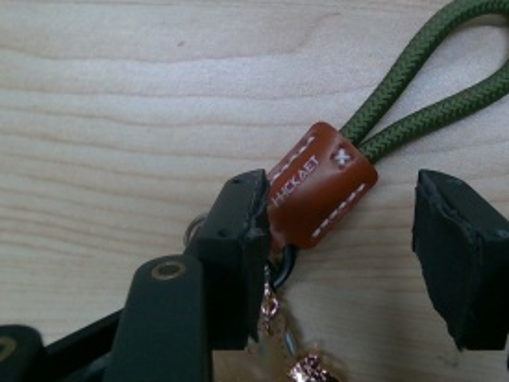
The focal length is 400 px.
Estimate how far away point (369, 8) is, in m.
0.13
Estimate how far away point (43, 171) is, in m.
0.14
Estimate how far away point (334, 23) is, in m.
0.13
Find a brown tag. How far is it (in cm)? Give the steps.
Position in the image: (322, 177)
Opposite edges: (280, 163), (337, 221)
Span in the image = sqrt((337 - 280)**2 + (221 - 163)**2) = 81 px
True span ~ 2.4 cm
Distance = focal length * true span / span in the image = 400 * 2.4 / 81 = 11.9 cm
